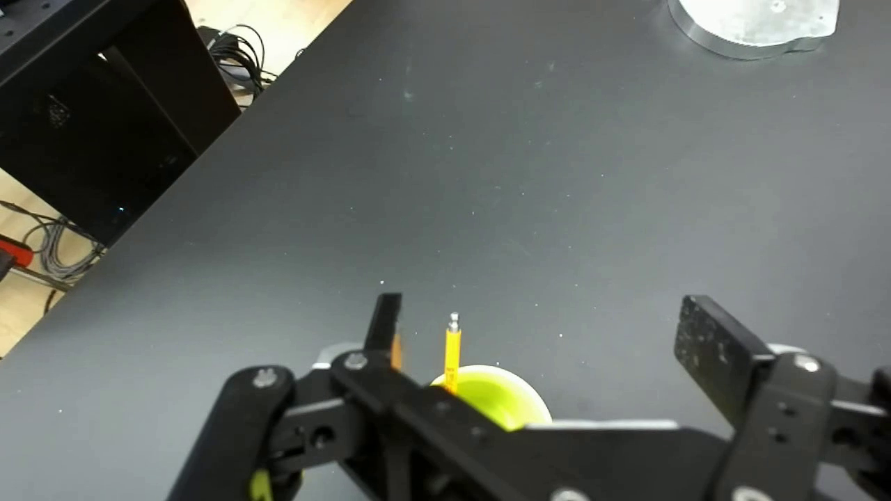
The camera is forty centimetres above the work surface.
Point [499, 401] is nine centimetres above the work surface.
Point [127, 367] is zero centimetres above the work surface.
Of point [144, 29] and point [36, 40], point [144, 29] is lower.
